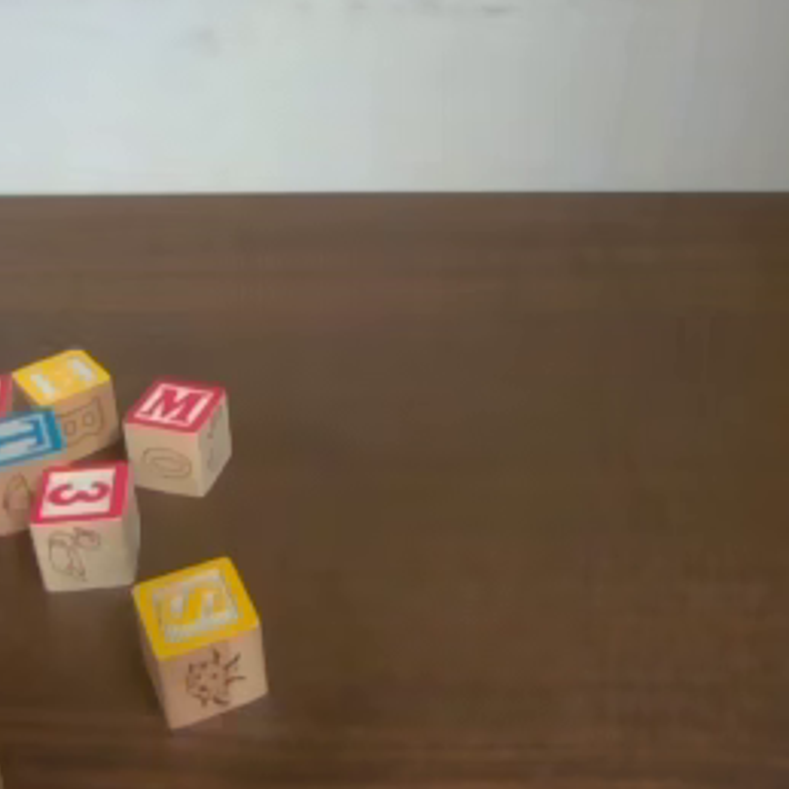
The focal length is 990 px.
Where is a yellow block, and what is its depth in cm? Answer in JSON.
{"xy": [196, 607], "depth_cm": 28.7}
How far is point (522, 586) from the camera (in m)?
0.337
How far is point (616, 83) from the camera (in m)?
0.600
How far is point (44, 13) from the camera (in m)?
0.575
